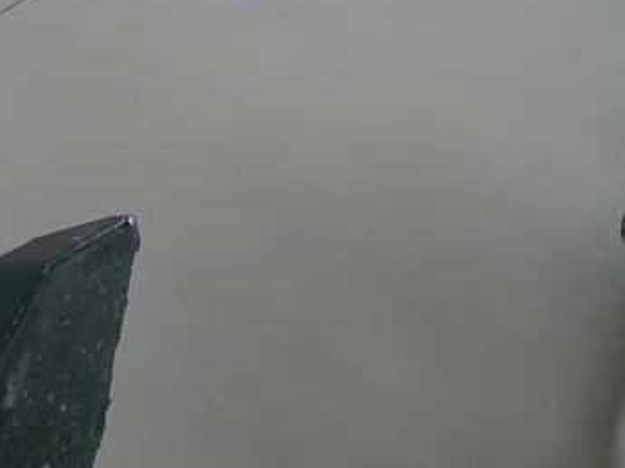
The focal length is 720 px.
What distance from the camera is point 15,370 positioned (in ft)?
0.22

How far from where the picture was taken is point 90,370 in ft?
0.28

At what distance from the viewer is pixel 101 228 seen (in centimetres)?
9.5

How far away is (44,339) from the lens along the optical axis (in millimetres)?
73
